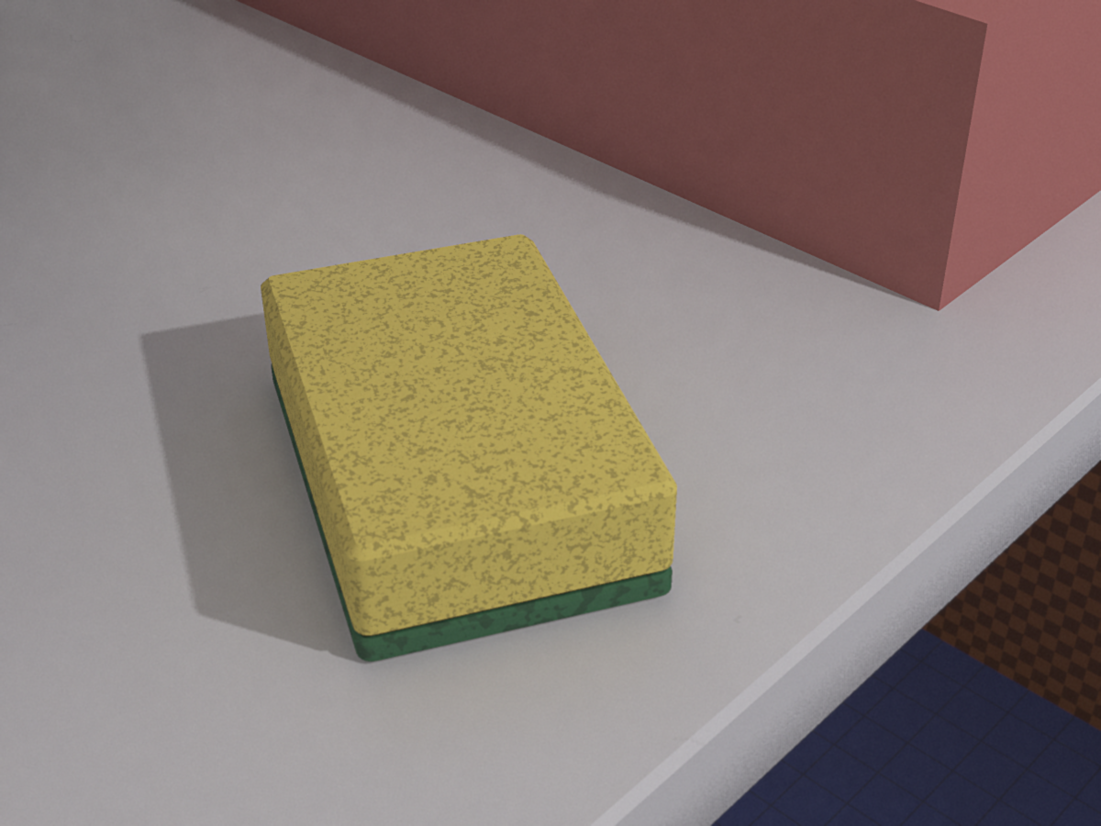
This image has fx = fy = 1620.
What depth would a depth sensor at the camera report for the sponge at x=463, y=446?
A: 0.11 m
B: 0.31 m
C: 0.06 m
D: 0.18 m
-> B: 0.31 m
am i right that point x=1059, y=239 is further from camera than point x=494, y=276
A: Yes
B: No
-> A: Yes
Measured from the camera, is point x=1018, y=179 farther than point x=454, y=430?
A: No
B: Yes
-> B: Yes
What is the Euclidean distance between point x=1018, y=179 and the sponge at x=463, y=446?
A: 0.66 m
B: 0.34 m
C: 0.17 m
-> C: 0.17 m
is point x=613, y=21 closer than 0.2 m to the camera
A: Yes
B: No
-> B: No
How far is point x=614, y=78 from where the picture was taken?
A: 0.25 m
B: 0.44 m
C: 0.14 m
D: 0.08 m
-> B: 0.44 m
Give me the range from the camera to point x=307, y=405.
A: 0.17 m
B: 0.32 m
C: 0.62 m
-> B: 0.32 m
